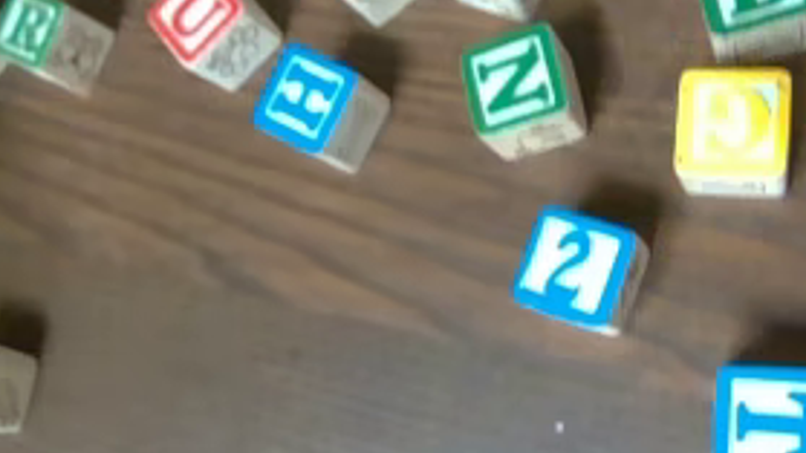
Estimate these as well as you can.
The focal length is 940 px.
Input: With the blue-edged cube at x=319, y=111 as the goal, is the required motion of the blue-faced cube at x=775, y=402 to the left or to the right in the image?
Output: left
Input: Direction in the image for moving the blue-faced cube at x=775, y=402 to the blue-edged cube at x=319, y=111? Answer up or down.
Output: up
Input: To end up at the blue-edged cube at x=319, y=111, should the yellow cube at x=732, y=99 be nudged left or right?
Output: left
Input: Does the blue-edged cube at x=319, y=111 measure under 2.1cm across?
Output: no
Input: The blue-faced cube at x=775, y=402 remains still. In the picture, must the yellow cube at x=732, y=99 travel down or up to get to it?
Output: down
